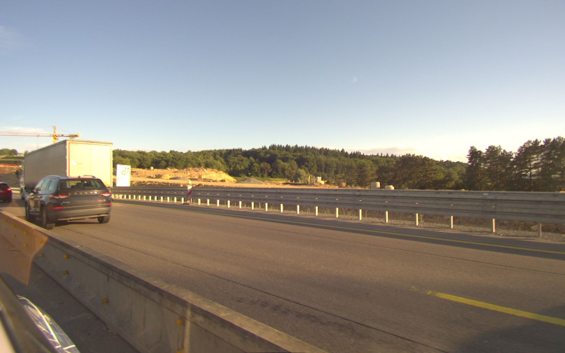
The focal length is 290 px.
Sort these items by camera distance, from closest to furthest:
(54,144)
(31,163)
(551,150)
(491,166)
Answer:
(54,144), (31,163), (551,150), (491,166)

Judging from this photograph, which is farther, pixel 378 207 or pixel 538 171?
pixel 538 171

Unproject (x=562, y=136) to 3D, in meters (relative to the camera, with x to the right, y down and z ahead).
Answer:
(62.51, -8.25, 64.54)

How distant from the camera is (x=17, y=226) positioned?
657 cm

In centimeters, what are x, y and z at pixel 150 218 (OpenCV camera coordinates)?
(-506, 166, 1167)

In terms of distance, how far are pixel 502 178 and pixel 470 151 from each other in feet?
37.0

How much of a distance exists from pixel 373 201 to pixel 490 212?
3361 mm

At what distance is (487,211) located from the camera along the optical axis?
8.08 metres

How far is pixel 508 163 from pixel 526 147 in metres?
5.95

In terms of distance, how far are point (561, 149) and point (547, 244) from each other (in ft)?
256

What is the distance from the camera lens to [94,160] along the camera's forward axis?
689 inches

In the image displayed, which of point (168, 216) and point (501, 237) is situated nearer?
point (501, 237)

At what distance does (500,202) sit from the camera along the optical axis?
25.7 feet

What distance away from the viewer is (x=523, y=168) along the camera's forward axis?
221 feet

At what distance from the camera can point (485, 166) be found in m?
77.1

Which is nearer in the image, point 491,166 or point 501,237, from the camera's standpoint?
point 501,237

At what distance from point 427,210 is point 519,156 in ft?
262

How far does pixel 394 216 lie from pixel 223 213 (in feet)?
29.4

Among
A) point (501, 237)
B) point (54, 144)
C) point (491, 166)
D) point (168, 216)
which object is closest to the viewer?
point (501, 237)

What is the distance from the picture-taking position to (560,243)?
6499mm

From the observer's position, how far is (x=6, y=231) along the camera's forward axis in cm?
786

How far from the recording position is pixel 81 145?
17.1 meters

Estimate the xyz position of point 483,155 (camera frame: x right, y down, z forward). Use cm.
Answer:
(5465, -515, 7811)
